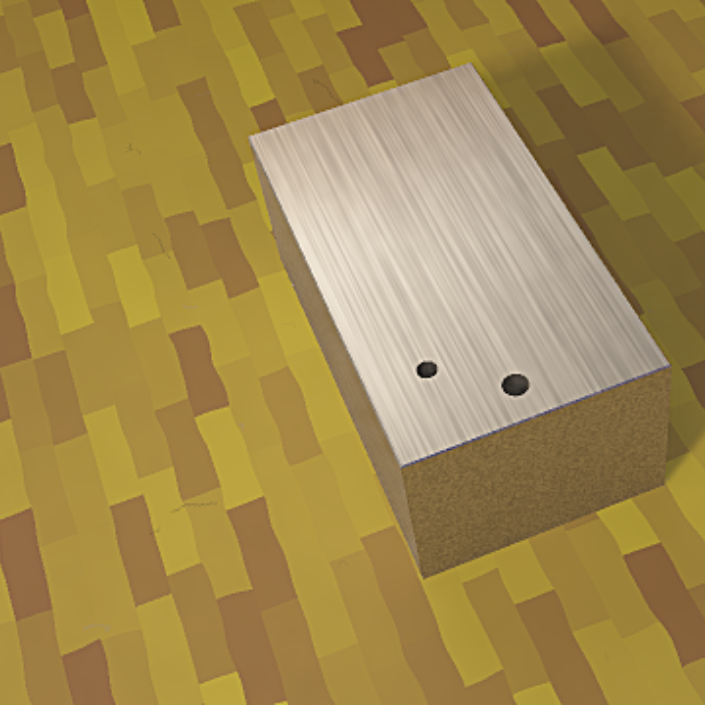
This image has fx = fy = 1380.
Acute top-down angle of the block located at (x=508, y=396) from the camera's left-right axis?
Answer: 71°
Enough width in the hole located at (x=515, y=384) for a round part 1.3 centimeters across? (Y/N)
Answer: N
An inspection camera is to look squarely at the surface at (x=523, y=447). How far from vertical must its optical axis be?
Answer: 90°
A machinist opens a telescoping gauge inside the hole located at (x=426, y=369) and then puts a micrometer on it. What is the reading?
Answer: 0.6 centimeters
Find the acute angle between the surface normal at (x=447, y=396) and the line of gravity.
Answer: 0°
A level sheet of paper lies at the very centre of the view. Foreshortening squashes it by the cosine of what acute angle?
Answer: 40°
